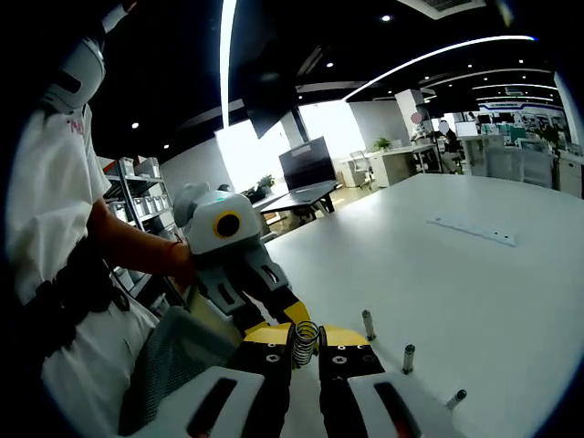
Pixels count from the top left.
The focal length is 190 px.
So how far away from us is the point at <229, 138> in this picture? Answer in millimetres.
About 3724 millimetres

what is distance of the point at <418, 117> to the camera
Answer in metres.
About 2.97 metres

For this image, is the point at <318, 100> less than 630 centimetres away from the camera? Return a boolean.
True

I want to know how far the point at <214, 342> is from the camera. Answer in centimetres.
About 28 centimetres

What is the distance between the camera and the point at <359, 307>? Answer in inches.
About 12 inches

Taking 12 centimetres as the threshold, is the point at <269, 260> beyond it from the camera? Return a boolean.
True

